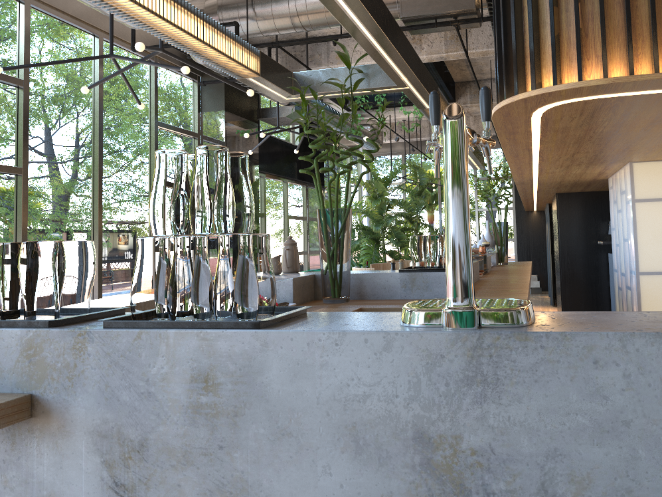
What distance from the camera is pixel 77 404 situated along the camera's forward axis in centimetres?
145

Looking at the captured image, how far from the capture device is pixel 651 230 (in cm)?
502

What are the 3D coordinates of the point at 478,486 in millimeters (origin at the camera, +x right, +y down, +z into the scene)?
(285, 455, 1152)

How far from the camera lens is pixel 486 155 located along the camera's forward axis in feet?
4.25

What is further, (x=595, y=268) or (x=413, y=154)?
(x=413, y=154)

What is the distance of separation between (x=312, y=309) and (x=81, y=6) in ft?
16.3

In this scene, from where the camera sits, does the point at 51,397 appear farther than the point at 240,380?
Yes

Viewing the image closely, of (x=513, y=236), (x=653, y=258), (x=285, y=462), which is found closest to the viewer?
(x=285, y=462)

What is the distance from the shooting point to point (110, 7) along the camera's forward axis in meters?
2.30

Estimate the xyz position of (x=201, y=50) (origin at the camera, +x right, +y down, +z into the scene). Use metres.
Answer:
(-0.61, -0.94, 2.80)

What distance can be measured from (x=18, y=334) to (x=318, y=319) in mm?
716

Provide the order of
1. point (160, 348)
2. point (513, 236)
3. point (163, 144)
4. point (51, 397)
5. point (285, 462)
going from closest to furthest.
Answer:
point (285, 462)
point (160, 348)
point (51, 397)
point (163, 144)
point (513, 236)

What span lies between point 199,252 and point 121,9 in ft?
4.56

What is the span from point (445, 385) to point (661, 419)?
0.39m

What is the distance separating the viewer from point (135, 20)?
2.44 metres

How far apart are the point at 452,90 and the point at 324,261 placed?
8410 millimetres

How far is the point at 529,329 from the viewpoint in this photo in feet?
3.75

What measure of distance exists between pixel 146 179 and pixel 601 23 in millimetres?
6059

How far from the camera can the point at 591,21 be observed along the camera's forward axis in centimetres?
249

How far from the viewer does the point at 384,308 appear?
2981mm

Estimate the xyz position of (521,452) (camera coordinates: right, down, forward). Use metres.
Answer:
(0.36, 0.39, 1.12)

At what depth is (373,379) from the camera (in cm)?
122

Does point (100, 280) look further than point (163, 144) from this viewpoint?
No
